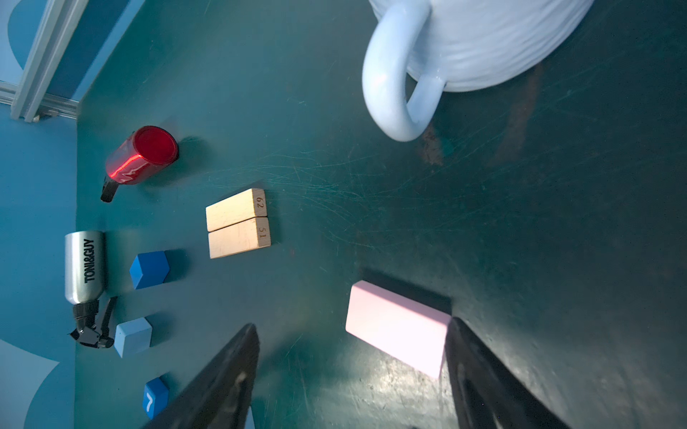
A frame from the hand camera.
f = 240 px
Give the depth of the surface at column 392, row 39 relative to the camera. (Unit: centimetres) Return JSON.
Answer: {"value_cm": 8.6}
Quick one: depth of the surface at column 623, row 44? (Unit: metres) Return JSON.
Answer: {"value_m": 0.109}
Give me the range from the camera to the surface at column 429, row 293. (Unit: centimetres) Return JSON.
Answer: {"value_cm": 14.9}
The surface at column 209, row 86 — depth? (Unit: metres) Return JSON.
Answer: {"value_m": 0.288}
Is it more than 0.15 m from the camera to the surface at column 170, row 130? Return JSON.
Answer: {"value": true}
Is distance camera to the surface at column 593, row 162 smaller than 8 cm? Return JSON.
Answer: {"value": false}
